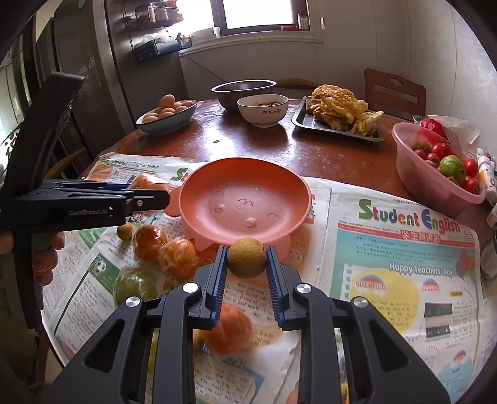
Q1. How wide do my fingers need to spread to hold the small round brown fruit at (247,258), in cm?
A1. 2.3cm

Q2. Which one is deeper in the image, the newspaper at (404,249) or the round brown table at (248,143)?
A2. the round brown table

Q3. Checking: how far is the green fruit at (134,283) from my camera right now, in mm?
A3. 134mm

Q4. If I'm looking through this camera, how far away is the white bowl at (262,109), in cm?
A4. 33.8cm

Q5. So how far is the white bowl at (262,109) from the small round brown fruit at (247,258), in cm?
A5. 32.0cm

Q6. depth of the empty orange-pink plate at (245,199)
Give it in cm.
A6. 23.6cm

